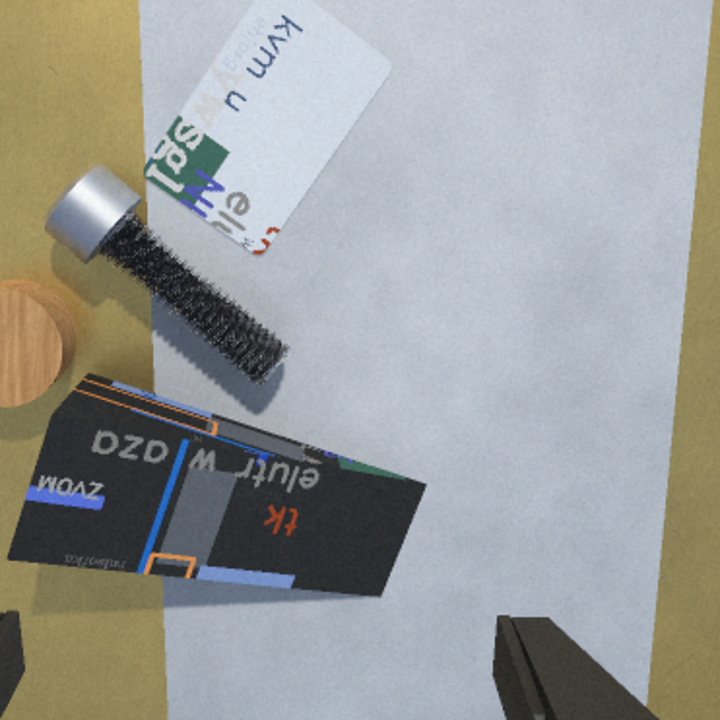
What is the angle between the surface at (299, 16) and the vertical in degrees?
90
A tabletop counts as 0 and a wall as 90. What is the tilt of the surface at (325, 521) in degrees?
22
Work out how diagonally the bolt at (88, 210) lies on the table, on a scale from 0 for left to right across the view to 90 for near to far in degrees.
42
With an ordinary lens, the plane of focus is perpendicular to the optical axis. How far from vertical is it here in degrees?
76
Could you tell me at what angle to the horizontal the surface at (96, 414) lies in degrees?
89
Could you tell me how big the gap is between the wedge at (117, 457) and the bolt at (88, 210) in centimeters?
2
